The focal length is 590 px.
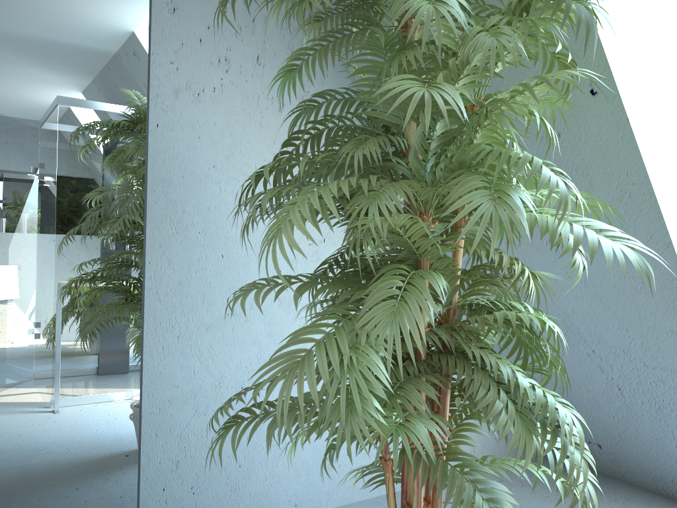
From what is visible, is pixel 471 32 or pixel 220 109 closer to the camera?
pixel 471 32

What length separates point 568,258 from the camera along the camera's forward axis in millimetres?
2268

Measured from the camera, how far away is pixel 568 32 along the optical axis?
1.72 metres

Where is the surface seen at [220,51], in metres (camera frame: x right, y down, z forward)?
(-0.45, -0.76, 2.22)

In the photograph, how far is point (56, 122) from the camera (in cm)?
193

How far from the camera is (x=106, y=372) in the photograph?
79.8 inches

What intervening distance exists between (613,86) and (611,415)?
1603mm

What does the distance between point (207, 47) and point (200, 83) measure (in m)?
0.14

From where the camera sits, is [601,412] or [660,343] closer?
[660,343]

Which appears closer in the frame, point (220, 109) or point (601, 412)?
point (220, 109)

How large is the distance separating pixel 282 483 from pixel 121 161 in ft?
4.63

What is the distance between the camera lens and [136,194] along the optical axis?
2.07m

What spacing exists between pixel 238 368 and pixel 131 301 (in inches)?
19.3

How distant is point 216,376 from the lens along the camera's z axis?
2.23 meters

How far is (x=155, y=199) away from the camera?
6.87ft

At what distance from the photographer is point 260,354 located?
2.33 metres

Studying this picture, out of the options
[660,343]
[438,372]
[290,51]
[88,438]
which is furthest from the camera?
[290,51]

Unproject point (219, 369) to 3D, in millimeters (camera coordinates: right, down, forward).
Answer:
(-455, 440, 2236)

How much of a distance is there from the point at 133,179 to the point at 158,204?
121 mm

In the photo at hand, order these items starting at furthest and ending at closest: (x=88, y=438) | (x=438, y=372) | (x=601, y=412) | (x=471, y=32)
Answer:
(x=601, y=412)
(x=88, y=438)
(x=438, y=372)
(x=471, y=32)

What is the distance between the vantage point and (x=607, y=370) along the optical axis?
2497 millimetres

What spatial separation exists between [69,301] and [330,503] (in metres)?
1.38

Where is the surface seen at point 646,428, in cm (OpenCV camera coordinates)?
(134, 76, 254)
